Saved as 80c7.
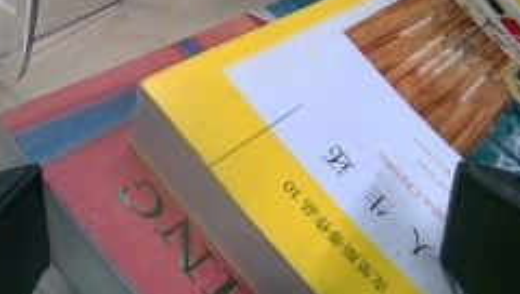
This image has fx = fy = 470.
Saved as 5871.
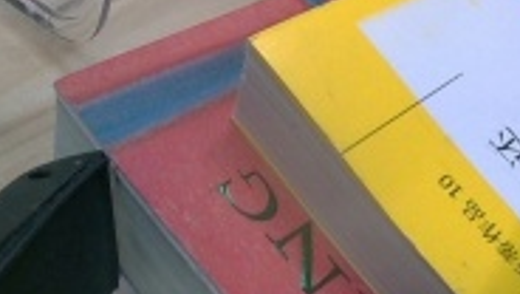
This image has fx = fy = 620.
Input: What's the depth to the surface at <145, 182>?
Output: 3.7 inches
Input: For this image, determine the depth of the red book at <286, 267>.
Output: 3.7 inches
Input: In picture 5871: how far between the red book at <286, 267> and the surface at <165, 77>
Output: 1.5 inches
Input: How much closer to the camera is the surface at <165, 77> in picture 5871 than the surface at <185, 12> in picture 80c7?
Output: 5.0 inches
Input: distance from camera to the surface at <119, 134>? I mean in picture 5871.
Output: 3.9 inches
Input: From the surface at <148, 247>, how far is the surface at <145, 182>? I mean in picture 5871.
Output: 0.4 inches
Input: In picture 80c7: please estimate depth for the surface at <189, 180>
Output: 3.8 inches
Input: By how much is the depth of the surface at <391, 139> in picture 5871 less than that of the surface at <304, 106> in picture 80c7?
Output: 0.8 inches
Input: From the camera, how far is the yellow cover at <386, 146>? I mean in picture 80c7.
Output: 4.7 inches
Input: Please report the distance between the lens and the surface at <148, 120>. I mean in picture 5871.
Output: 4.0 inches
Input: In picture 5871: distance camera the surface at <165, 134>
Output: 4.0 inches
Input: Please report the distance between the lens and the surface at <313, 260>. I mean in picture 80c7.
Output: 3.6 inches
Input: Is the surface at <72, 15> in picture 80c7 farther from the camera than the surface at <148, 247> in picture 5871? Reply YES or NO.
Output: YES
